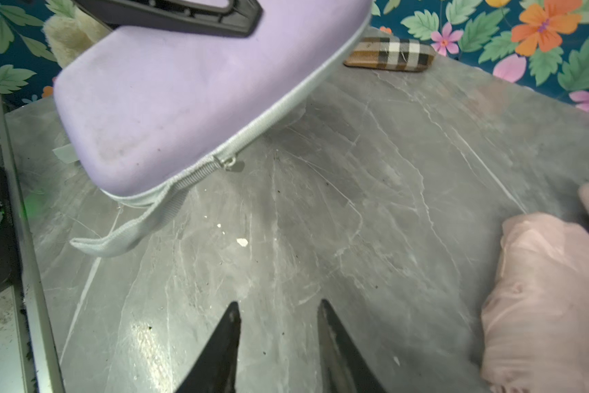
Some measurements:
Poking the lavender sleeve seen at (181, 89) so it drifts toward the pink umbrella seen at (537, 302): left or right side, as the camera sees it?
left

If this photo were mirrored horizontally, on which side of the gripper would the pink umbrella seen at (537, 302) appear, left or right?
left

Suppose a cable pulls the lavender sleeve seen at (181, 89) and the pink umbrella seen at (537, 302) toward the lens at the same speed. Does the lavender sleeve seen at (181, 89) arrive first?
yes

